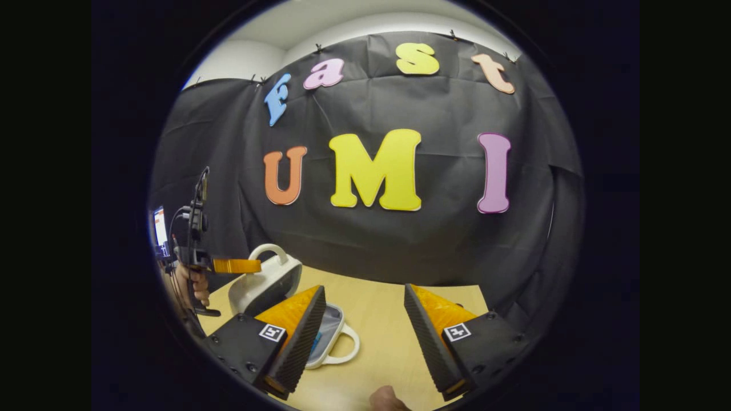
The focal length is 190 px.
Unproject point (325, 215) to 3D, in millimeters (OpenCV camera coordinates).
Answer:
(-158, -39, 815)

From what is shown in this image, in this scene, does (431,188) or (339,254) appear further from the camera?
(339,254)

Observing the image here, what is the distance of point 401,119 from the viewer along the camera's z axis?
587mm

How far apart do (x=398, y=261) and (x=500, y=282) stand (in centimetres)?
47.7

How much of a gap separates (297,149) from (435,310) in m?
0.916

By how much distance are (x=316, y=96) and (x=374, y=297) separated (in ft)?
3.479

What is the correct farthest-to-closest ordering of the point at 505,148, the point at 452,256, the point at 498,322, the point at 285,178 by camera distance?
1. the point at 285,178
2. the point at 452,256
3. the point at 505,148
4. the point at 498,322

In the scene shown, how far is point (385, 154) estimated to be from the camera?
64.8 centimetres

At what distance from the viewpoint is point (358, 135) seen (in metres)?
0.672

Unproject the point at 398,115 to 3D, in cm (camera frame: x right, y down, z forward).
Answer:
(13.8, -45.7, 58.5)

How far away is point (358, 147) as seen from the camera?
0.680 m

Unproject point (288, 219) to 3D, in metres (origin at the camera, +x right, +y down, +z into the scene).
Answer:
(-0.379, -0.023, 0.923)

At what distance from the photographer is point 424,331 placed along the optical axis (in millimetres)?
91

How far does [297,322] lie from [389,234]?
646 mm

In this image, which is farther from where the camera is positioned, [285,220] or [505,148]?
[285,220]

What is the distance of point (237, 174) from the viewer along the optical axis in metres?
1.064

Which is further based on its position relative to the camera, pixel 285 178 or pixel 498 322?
pixel 285 178

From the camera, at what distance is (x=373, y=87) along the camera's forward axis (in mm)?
582

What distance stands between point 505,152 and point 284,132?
1016 mm

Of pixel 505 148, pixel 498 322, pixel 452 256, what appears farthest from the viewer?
pixel 452 256

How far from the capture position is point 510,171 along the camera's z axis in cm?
49.2

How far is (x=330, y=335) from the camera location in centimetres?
44.2

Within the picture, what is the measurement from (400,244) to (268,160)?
84.8 cm
